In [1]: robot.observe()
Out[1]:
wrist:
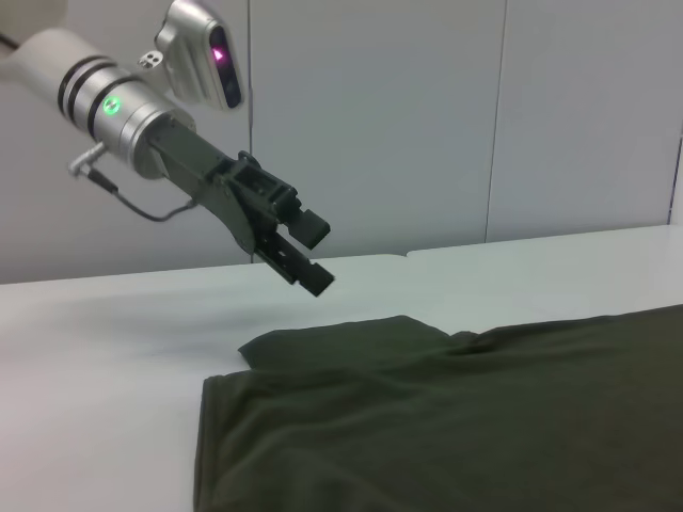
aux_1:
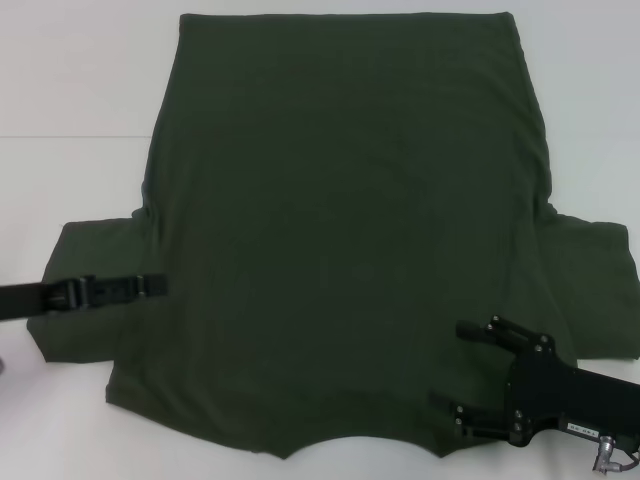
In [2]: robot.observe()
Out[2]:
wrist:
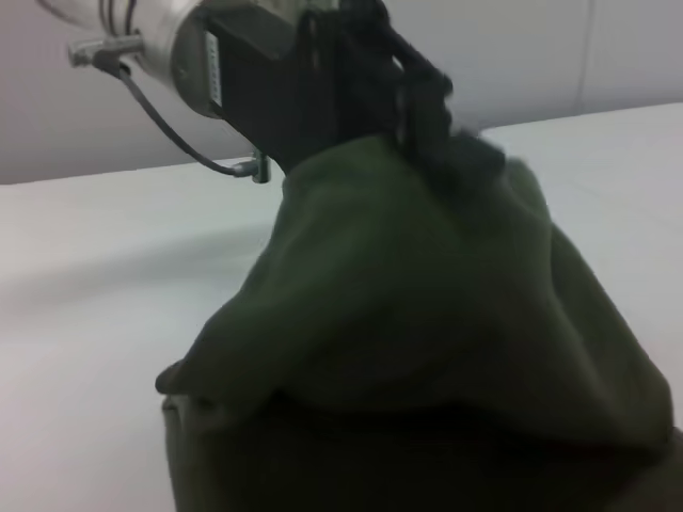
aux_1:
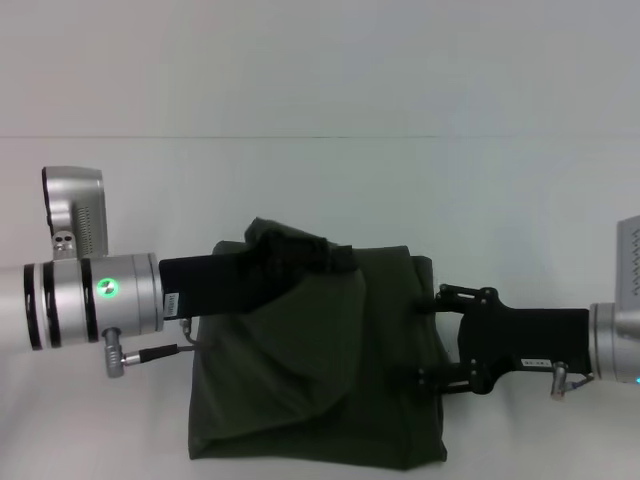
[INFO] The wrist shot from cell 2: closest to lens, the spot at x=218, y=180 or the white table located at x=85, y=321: The white table located at x=85, y=321
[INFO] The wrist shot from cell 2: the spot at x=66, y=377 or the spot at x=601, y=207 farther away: The spot at x=601, y=207
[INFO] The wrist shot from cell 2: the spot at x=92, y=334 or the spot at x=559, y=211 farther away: The spot at x=559, y=211
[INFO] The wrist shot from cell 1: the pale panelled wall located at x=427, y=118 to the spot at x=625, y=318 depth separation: 12 inches
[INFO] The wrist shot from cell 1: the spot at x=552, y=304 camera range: 28 inches
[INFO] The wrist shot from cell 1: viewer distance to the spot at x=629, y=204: 45 inches
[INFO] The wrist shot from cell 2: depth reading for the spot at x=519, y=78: 35 inches
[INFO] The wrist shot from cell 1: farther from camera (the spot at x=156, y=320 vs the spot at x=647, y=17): The spot at x=647, y=17
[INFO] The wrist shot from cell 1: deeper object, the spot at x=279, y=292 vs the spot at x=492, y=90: The spot at x=492, y=90
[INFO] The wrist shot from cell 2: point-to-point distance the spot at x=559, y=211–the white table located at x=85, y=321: 16 inches
